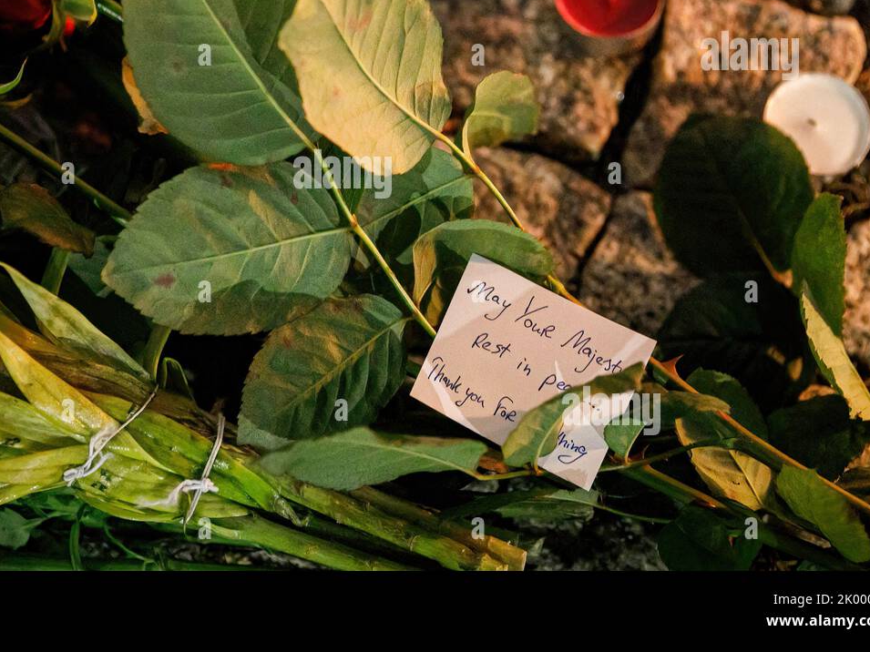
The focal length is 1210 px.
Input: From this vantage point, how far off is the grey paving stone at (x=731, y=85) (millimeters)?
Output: Approximately 451 mm
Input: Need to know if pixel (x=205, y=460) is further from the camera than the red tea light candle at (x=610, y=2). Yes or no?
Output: No
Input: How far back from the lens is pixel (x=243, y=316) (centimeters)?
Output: Approximately 28.6 cm
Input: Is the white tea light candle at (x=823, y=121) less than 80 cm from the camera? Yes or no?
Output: Yes
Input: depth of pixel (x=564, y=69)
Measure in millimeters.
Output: Approximately 455 mm
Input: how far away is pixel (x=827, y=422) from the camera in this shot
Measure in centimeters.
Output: Approximately 32.3 cm
